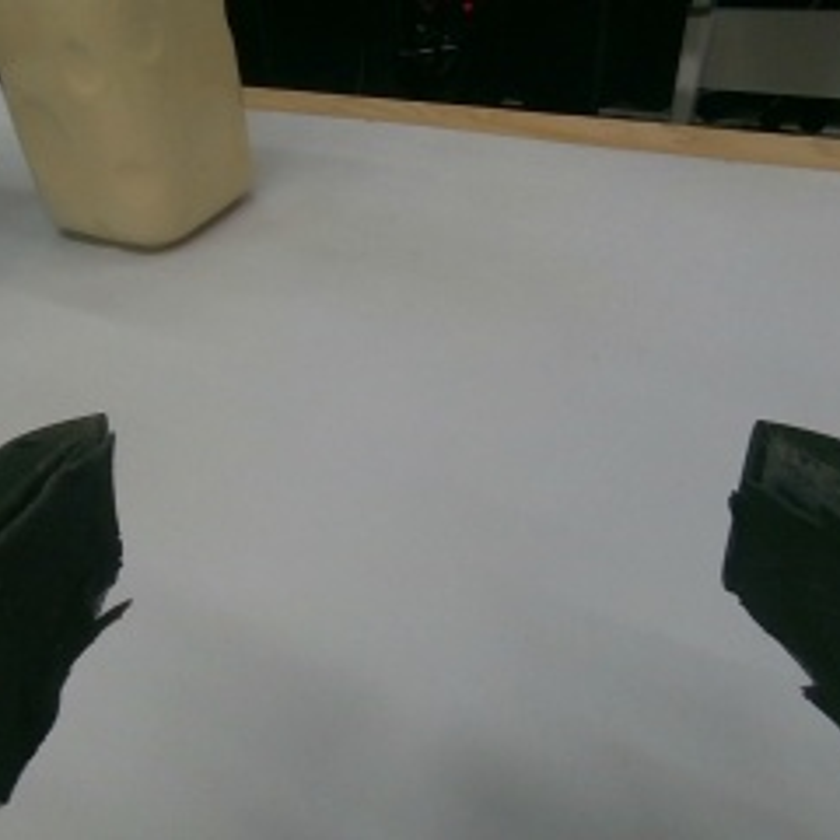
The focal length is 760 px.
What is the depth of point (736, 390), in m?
0.236
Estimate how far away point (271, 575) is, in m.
0.199
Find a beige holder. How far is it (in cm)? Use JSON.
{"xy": [117, 68], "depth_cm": 29.1}
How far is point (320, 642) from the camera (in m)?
0.181
